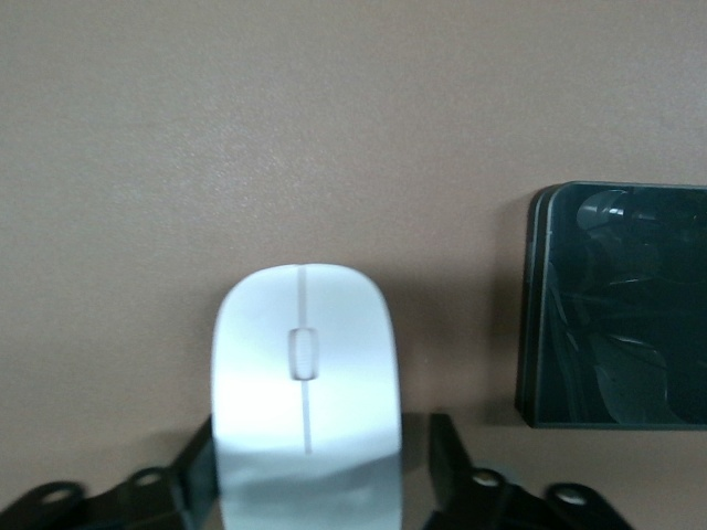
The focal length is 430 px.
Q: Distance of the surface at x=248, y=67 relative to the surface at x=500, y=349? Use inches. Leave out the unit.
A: 5.2
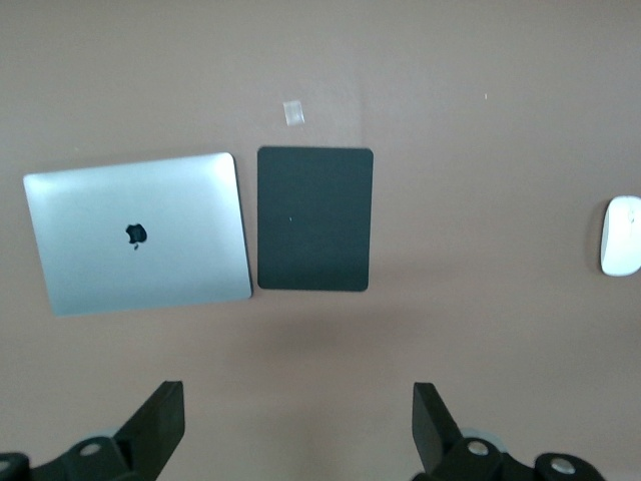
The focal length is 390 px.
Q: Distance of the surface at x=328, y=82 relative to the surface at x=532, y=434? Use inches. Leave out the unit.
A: 24.4
